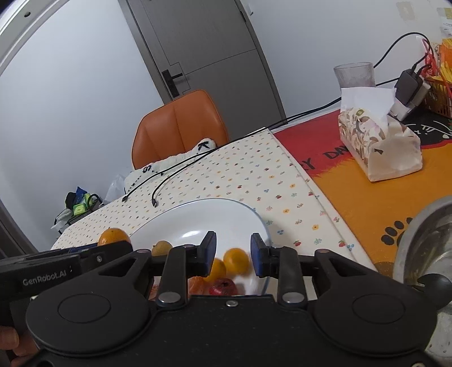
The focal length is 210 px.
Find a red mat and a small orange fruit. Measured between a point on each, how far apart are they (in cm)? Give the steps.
Red mat: at (316, 158), depth ≈ 32.2 cm
Small orange fruit: at (236, 261), depth ≈ 18.1 cm
Gap in the image plane ≈ 17.4 cm
Depth gap = 32.2 - 18.1 = 14.1 cm
Straight-line distance = √(gap in the image plane² + depth gap²) = √(17.4² + 14.1²) = 22.4 cm
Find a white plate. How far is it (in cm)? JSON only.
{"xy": [198, 217], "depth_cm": 25.7}
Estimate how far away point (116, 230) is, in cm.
17.8
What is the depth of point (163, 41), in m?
1.276
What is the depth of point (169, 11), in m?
1.160
